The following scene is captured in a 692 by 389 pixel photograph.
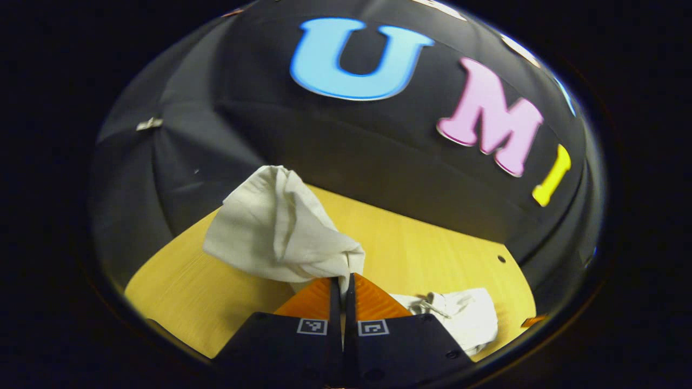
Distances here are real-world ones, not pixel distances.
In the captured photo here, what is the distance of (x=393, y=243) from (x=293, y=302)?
372 millimetres

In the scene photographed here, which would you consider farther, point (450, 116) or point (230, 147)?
point (230, 147)

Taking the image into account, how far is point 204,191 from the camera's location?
444mm

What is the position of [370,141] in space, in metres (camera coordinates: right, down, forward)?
(0.054, -0.144, 0.369)

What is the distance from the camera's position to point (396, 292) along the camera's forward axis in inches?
11.01

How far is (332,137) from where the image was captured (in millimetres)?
387

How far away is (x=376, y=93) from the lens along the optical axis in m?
0.28

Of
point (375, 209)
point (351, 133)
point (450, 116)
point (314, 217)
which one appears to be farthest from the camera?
point (375, 209)

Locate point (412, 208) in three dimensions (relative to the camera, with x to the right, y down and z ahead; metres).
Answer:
(0.202, 0.038, 0.496)

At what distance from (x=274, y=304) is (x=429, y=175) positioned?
0.44 metres

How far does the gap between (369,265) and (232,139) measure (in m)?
0.56

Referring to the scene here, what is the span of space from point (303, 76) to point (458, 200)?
21.09 inches

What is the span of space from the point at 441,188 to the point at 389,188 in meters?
0.15

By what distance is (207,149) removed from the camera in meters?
0.40

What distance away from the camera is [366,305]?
0.08m

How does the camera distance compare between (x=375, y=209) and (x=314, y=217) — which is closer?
(x=314, y=217)

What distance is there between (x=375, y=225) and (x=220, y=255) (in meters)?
0.40

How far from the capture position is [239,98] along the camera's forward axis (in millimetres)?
327

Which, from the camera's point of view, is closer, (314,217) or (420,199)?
(314,217)

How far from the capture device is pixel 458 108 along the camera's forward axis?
0.25 meters

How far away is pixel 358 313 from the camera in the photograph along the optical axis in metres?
0.07

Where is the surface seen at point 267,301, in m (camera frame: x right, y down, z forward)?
(-0.116, 0.175, 0.195)

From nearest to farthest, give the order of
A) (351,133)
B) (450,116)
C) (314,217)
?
1. (314,217)
2. (450,116)
3. (351,133)
